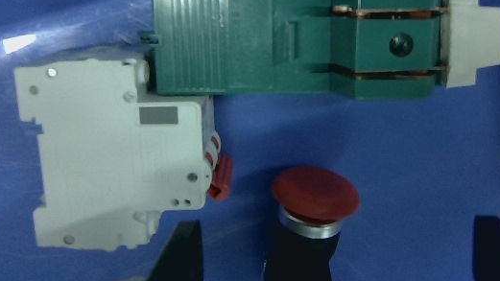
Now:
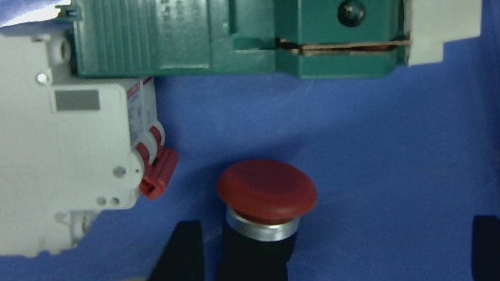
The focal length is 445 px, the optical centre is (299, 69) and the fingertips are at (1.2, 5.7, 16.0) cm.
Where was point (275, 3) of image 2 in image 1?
[332, 34]
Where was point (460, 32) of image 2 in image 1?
[490, 59]
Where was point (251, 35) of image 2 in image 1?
[310, 60]
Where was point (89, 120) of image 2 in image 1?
[168, 132]
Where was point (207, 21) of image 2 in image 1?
[272, 48]
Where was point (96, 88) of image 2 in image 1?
[175, 105]
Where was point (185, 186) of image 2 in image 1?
[239, 188]
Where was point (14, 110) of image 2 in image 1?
[103, 124]
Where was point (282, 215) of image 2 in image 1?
[329, 216]
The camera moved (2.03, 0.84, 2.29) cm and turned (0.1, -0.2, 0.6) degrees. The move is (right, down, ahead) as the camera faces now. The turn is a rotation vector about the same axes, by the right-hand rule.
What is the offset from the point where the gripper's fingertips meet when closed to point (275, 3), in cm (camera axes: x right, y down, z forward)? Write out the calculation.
Match in image 1: (332, 34)
Lens distortion: small
Corrected for the turn = (332, 34) rotated by (-0.1, 0.2, -0.6) degrees = (333, 34)
Shift in x = 333 - 275 = 58 px
Pixels from centre = 333 - 299 = 34 px
Depth = (focal length * move right - pixels from centre * move ahead) / shift = (445 * 2.03 - 34 * 2.29) / 58 = (903.35 - 77.86) / 58 = 825.49 / 58 = 14.2 cm
Right of the camera = (x - centre x) * depth / focal length = (275 - 299) * 14.2 / 445 = -0.8 cm
Down from the camera = (y - centre y) * depth / focal length = (3 - 69) * 14.2 / 445 = -2.1 cm
From the fingertips = (right, down, depth) - fingertips = (-0.8, -2.1, 14.2) - (1.2, 5.7, 16.0) = (-2.0, -7.8, -1.8) cm
Between the fingers? no
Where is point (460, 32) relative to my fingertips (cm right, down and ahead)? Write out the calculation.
Match in image 1: (490, 59)
Lens distortion: small
Corrected for the turn = (490, 59) rotated by (-0.1, 0.2, -0.6) degrees = (492, 58)
Shift in x = 492 - 460 = 32 px
Pixels from centre = 492 - 299 = 193 px
Depth = (focal length * move right - pixels from centre * move ahead) / shift = (445 * 2.03 - 193 * 2.29) / 32 = (903.35 - 441.97) / 32 = 461.38 / 32 = 14.4 cm
Right of the camera = (x - centre x) * depth / focal length = (460 - 299) * 14.4 / 445 = 5.2 cm
Down from the camera = (y - centre y) * depth / focal length = (32 - 69) * 14.4 / 445 = -1.2 cm
From the fingertips = (right, down, depth) - fingertips = (5.2, -1.2, 14.4) - (1.2, 5.7, 16.0) = (4.0, -6.9, -1.6) cm
Between the fingers? no
